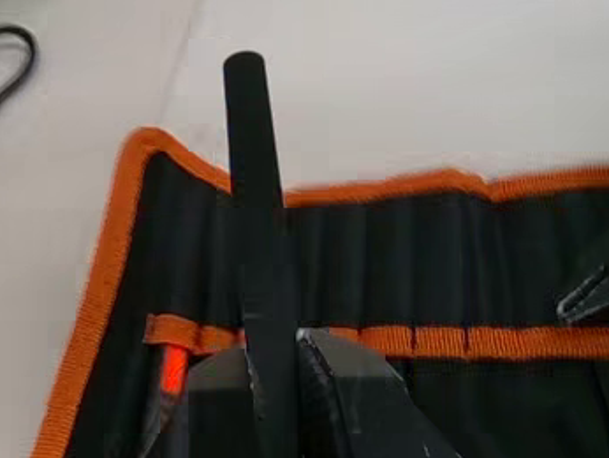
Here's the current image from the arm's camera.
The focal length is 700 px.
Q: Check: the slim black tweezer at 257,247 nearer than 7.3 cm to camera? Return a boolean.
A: false
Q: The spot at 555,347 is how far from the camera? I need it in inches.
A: 9 in
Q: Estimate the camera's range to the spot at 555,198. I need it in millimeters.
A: 257 mm
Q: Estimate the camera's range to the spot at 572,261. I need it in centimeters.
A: 24 cm
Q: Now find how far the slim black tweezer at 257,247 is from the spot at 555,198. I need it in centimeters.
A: 18 cm
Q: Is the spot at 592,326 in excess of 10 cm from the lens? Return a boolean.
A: true
